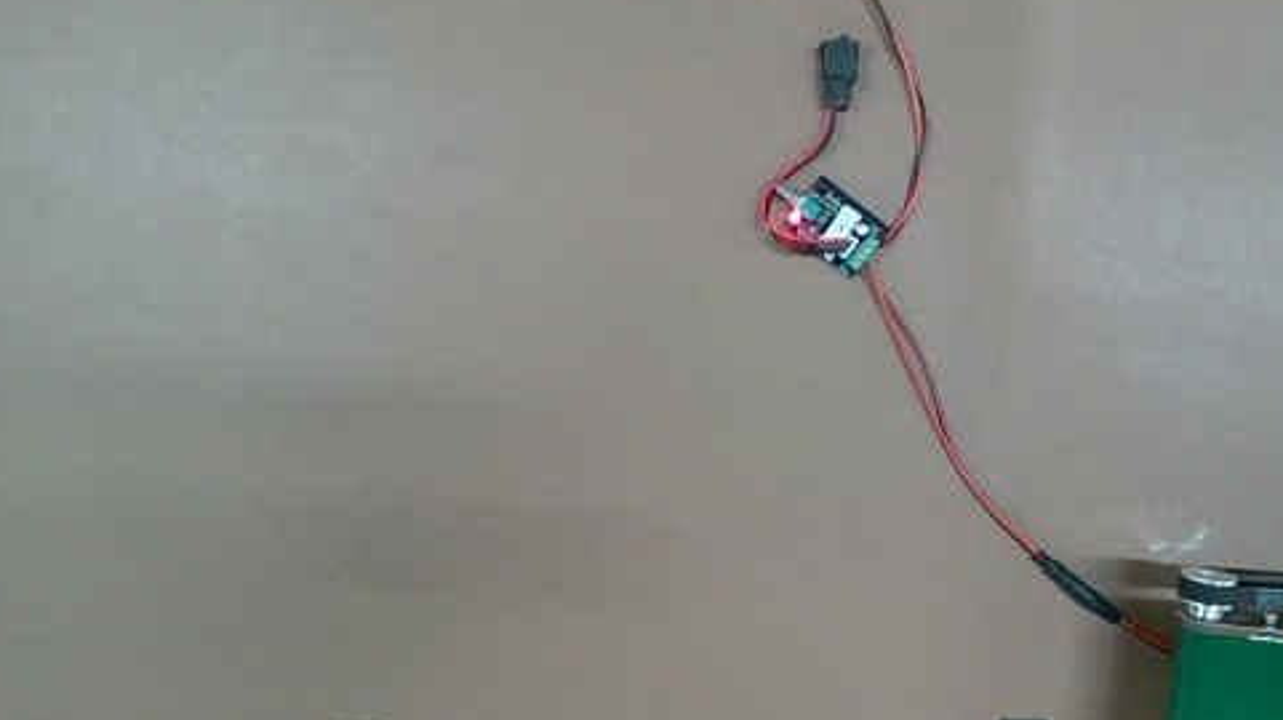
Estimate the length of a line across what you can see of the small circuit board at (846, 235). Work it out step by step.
True size ≈ 5.0 cm
Opposite edges: (802, 198), (871, 256)
Size in pixels = sqrt((871 - 802)^2 + (256 - 198)^2) = 90 px
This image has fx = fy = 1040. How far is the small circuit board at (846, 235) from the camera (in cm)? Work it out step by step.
Depth = focal length * true size / size in pixels = 1040 * 5.0 / 90 = 57.8 cm
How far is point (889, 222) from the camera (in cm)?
57.5
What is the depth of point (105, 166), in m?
0.578
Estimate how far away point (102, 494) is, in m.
0.590
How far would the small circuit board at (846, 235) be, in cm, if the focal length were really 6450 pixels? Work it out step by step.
Depth = focal length * true size / size in pixels = 6450 * 5.0 / 90 = 358.3 cm
